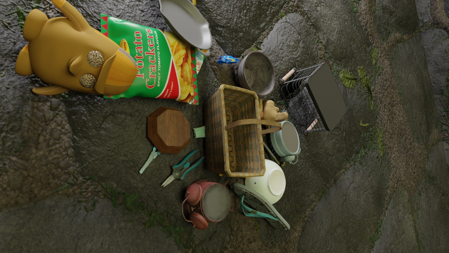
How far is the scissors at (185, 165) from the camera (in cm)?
85.7
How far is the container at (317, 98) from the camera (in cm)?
118.4
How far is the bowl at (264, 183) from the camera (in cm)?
102.7
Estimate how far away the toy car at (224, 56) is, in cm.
99.1
